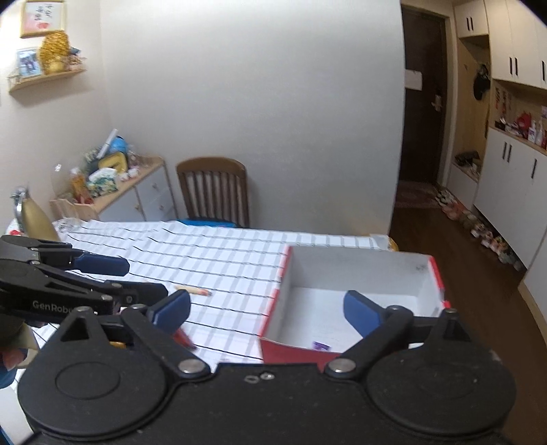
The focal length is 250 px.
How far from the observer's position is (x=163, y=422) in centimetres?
3.7

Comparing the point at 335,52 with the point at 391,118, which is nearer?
the point at 335,52

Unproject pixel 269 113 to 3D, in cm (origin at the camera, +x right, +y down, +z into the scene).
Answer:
(0.2, -58.8, 115.5)

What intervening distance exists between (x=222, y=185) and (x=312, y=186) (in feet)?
1.590

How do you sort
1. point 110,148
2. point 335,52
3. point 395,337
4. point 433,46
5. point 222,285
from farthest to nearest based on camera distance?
point 433,46, point 110,148, point 335,52, point 222,285, point 395,337

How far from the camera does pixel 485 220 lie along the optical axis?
1.766 metres

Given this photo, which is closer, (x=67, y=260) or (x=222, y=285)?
(x=67, y=260)

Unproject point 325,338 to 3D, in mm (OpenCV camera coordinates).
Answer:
(100, 184, 412)

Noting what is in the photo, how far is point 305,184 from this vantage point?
132.9 centimetres

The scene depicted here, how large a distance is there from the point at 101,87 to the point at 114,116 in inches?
8.70

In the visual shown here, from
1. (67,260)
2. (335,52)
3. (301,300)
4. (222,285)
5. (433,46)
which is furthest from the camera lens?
(433,46)

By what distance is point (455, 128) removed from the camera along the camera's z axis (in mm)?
2100

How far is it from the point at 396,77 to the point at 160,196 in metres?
1.399

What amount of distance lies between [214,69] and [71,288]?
4.189ft

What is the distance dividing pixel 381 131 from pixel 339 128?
0.211m

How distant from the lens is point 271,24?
2.969ft

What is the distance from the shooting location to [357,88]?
101.5 cm

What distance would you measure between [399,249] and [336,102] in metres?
1.248

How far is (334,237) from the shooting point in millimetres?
664

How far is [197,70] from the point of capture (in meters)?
1.070

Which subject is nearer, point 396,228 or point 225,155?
point 225,155

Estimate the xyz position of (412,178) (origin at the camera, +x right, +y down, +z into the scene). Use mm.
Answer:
(1753, -671, 2694)

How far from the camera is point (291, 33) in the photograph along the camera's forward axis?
919 millimetres
